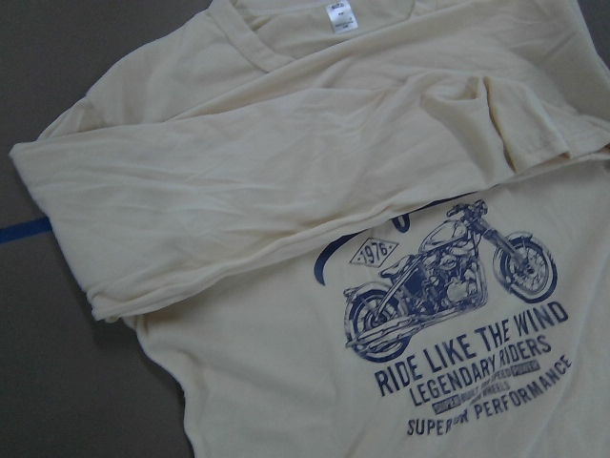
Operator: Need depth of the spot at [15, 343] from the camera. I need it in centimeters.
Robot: From the viewpoint of this photo, the spot at [15, 343] is 28.2 cm away.
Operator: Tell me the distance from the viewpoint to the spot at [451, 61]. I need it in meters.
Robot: The spot at [451, 61] appears at a camera distance of 0.360 m.
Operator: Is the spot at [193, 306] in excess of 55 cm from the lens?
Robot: no
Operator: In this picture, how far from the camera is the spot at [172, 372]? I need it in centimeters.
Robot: The camera is separated from the spot at [172, 372] by 28.6 cm.
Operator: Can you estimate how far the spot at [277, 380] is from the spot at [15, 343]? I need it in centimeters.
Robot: The spot at [15, 343] and the spot at [277, 380] sit about 16.9 cm from each other.
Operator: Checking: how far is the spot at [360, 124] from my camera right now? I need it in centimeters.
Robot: The spot at [360, 124] has a depth from the camera of 33.9 cm.
